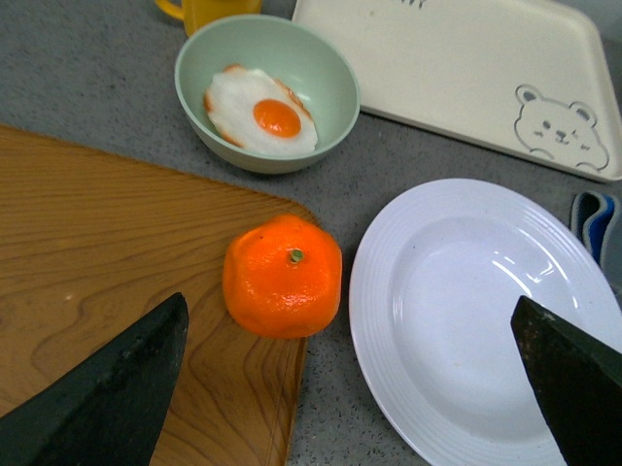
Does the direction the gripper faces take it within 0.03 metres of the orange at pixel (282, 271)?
no
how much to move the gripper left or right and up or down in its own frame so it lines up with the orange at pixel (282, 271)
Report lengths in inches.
left by 1.0 inches; down by 2.1 inches
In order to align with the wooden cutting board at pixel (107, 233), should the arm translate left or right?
left
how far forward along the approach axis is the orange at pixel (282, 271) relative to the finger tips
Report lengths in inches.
3.7 inches
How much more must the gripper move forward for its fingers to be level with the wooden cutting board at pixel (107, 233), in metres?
0.143 metres
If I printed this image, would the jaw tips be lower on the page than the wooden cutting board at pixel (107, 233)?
yes
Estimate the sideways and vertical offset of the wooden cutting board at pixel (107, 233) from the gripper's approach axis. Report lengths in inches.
left by 5.7 inches; down by 2.2 inches
